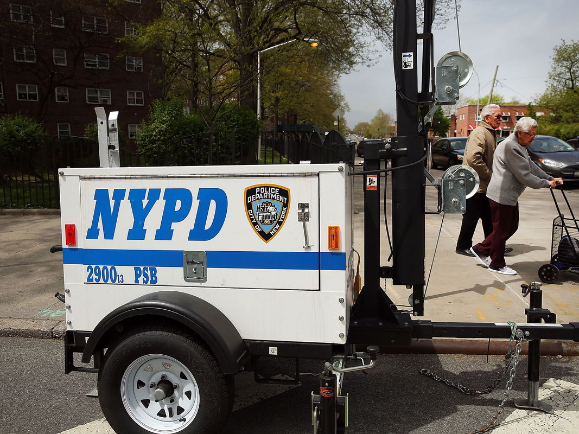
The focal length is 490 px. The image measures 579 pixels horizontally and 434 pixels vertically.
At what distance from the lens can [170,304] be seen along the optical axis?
2811mm

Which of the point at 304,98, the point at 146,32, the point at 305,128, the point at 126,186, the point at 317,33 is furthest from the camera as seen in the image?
the point at 305,128

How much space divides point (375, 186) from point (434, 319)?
235cm

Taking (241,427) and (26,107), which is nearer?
(241,427)

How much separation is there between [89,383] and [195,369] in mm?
1664

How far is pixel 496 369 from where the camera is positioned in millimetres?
4151

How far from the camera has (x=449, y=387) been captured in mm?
3834

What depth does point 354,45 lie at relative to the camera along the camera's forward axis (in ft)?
73.3

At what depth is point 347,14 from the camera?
2101 centimetres

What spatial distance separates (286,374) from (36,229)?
7.75m

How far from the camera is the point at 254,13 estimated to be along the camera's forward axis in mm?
16121

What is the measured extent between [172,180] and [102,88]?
41.0m

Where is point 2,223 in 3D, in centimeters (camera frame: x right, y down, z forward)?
(-614, 14, 1057)

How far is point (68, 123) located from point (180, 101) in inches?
1086

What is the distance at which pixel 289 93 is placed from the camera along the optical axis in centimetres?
3872

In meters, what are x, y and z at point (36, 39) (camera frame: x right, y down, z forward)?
(-18.00, -12.59, 35.02)

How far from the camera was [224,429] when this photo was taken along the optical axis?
10.5 feet

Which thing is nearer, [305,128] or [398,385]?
[398,385]

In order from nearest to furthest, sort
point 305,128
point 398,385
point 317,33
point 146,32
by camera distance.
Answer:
point 398,385, point 146,32, point 317,33, point 305,128

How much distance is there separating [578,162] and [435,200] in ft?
18.2

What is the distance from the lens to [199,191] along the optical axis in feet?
9.66

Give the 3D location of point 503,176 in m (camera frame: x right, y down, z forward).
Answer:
(2.58, -0.49, 5.88)

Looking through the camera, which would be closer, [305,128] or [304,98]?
[304,98]
